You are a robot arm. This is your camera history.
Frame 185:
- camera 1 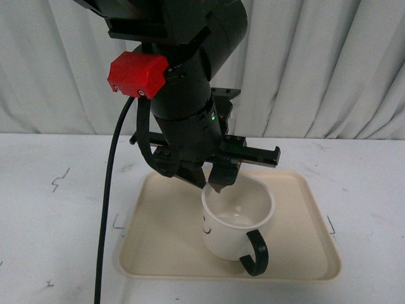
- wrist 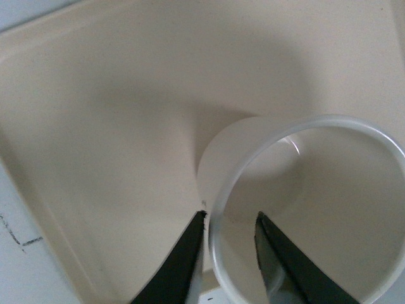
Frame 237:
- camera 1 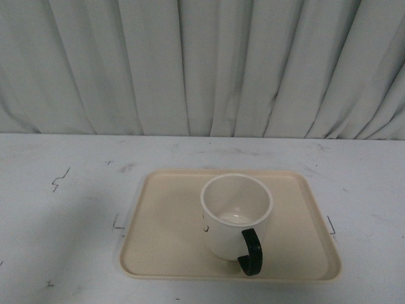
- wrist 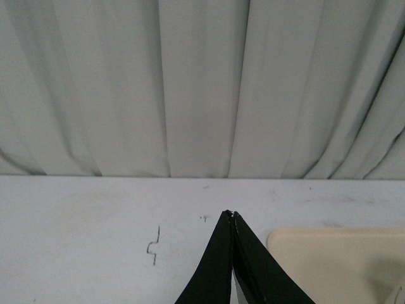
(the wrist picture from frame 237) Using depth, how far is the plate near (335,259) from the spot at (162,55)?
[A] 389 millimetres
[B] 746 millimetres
A
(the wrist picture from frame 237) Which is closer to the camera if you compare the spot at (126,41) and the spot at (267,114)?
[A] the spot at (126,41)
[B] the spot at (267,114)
A
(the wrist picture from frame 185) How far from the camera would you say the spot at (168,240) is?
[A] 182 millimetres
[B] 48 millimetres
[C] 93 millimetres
A
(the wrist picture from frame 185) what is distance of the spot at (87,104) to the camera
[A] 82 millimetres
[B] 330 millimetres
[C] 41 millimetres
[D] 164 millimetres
D
